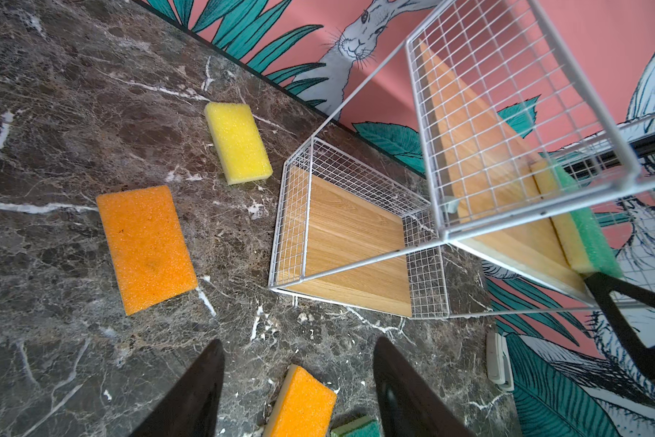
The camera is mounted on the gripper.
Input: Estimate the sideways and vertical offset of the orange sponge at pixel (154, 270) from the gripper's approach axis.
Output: 14.8 cm to the left, then 7.8 cm down
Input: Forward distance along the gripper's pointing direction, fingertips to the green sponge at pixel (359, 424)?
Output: 11.3 cm
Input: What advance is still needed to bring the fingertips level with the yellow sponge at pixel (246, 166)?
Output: 28.3 cm
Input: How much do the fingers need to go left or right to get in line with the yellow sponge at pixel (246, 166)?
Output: 7.4 cm to the left
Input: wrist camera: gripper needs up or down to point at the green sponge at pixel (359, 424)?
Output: down
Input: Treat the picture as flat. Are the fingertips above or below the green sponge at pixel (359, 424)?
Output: above
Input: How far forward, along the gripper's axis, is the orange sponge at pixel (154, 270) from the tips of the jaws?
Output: 14.0 cm
